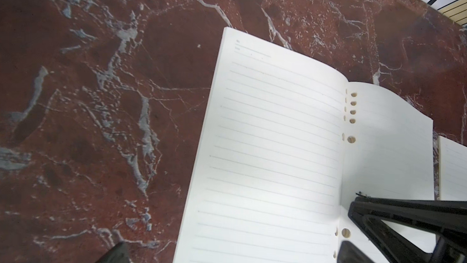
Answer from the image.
* **approach-axis distance from the fingertips to the notebook seen at [307, 138]:** 12.0 centimeters.
